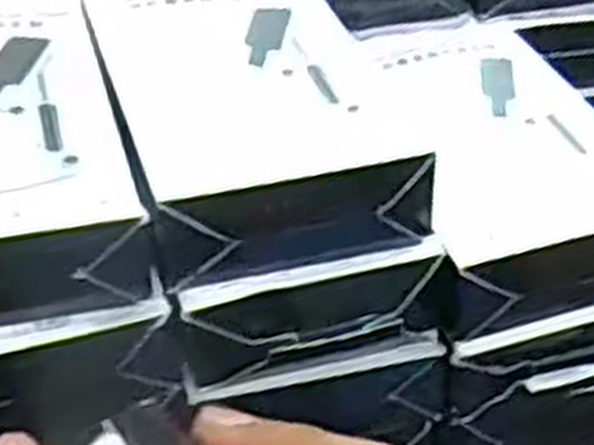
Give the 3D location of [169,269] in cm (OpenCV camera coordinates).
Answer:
(-3.1, 1.2, 28.7)

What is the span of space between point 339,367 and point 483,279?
0.145 feet

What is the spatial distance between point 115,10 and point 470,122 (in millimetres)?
110

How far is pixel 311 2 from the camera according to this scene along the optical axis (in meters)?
0.349

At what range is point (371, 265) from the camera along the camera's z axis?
0.958 ft

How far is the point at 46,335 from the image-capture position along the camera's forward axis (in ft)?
0.924

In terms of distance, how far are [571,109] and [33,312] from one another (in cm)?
16.8

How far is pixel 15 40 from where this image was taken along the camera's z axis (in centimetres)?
33.3

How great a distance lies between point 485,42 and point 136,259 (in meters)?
0.157

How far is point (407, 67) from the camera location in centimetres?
35.7

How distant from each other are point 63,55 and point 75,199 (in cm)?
6.9

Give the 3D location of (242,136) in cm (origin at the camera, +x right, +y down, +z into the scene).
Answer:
(-1.3, -2.2, 28.9)

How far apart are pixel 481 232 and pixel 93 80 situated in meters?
0.112

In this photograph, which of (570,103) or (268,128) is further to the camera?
(570,103)

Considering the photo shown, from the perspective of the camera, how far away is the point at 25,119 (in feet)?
0.987

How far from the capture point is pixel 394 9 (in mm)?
396

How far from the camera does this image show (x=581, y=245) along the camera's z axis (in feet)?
0.995

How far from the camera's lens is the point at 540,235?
29.9cm

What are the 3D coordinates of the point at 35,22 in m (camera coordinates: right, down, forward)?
(-0.076, -0.059, 0.342)
